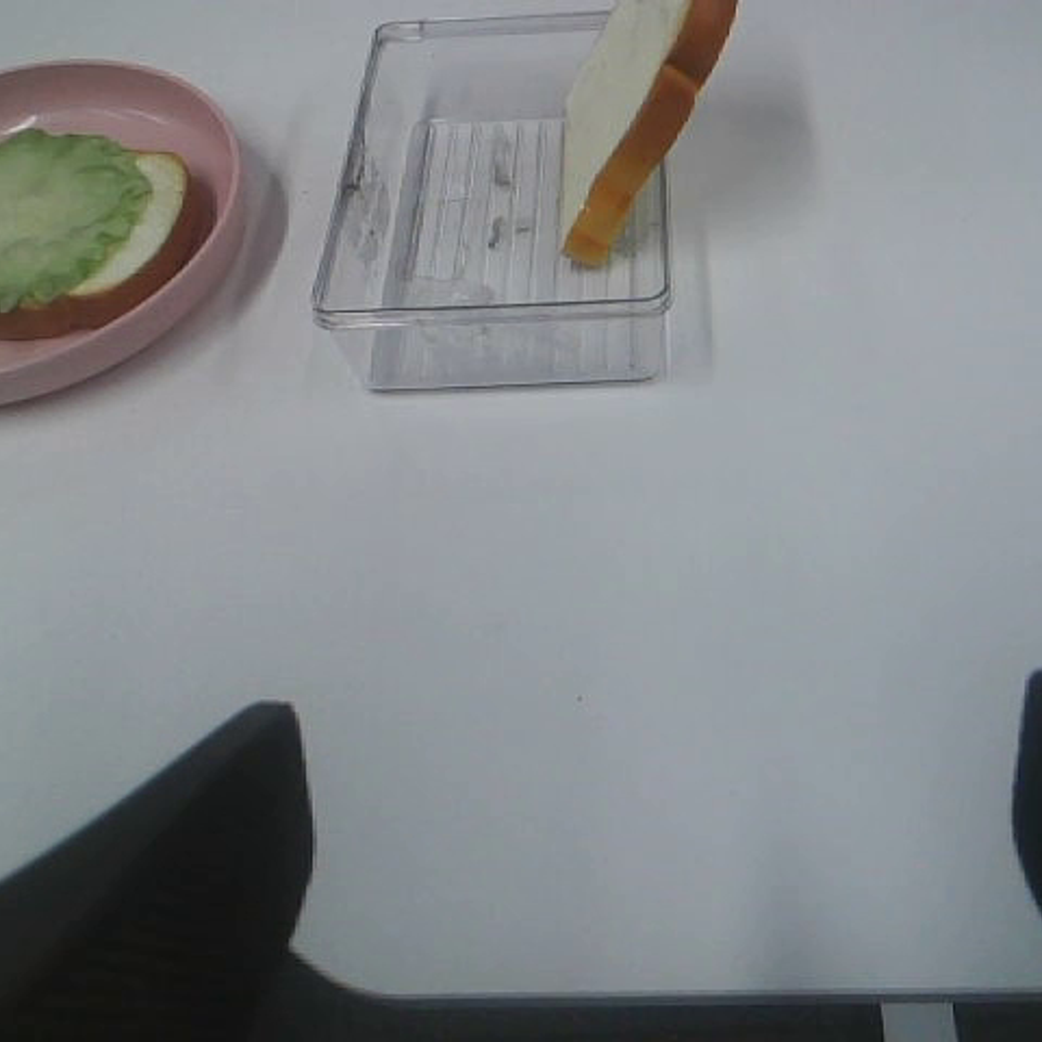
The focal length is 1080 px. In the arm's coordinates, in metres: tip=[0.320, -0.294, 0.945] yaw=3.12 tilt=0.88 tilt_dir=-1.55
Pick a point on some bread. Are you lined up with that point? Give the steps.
Bread: at (630, 103)
Spot straight below the gripper: (662, 967)
Gap right in the picture ≈ -0.007 m
Gap up in the picture ≈ 0.301 m
Picture right, in the arm's axes = (cos(yaw), sin(yaw)) = (cos(3.12), sin(3.12)) = (-1.000, 0.022)
Picture up, in the arm's axes = (-sin(yaw), cos(yaw)) = (-0.022, -1.000)
Move = gap right × picture right + gap up × picture up = -0.007 × (-1.000, 0.022) + 0.301 × (-0.022, -1.000) = (0.000, -0.301) m
Target = tip + move = (0.320, -0.294) + (0.000, -0.301) = (0.320, -0.595) m
Distance to move = √(0.000² + (-0.301)²) = 0.301 m
Lined up (within 0.02 m)? 0.301 ≥ 0.02, so no
